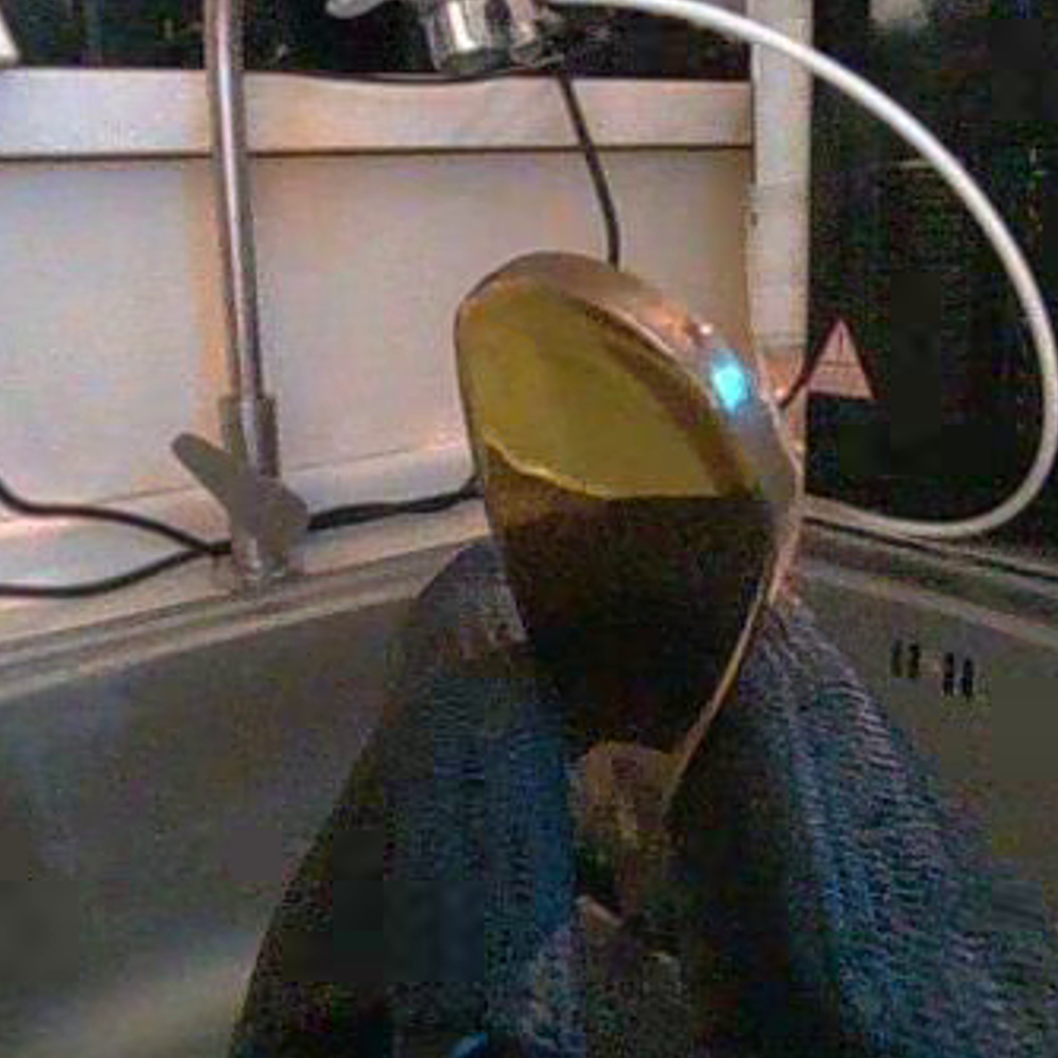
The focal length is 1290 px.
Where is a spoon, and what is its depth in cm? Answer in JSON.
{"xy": [625, 492], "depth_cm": 7.4}
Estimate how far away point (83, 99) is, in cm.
55.2
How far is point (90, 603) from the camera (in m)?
0.587
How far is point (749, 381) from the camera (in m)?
0.073
